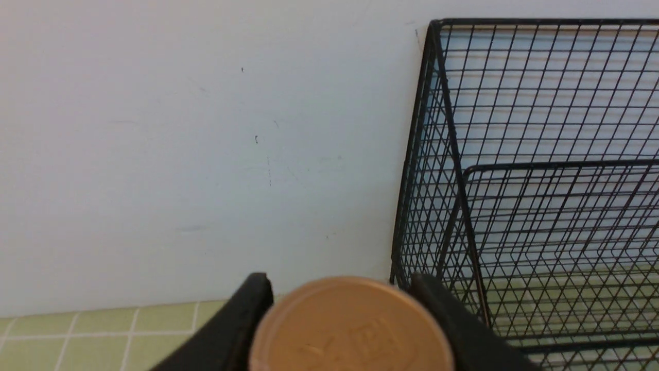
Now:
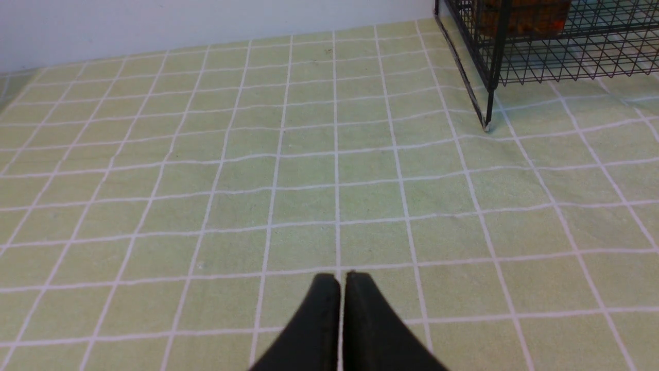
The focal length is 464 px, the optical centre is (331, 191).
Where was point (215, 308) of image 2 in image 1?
out of view
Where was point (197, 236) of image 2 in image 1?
out of view
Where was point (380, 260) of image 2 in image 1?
out of view
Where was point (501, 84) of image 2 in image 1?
out of view
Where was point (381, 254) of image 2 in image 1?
out of view
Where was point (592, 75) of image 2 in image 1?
out of view
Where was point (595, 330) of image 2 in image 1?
out of view
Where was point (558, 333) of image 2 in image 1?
out of view
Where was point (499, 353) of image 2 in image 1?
out of view
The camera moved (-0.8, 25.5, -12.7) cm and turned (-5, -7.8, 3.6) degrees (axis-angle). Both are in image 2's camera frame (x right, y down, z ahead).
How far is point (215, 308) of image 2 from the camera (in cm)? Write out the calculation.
Same point in image 1: out of view, so can't triangulate
Depth ≈ 27.7 cm
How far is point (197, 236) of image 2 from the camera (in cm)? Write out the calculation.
Same point in image 1: out of view, so can't triangulate
Depth ≈ 32.1 cm
